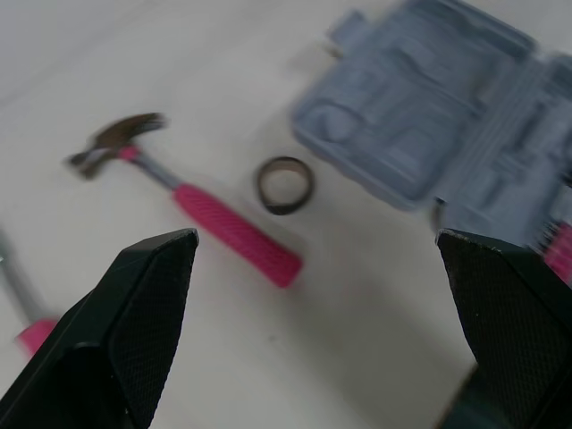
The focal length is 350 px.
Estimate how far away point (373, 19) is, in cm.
32.5
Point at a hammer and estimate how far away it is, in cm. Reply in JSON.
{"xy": [277, 263], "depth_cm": 22.4}
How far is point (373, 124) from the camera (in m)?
0.270
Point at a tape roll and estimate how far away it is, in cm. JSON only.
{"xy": [279, 164], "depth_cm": 26.2}
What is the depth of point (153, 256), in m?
0.073
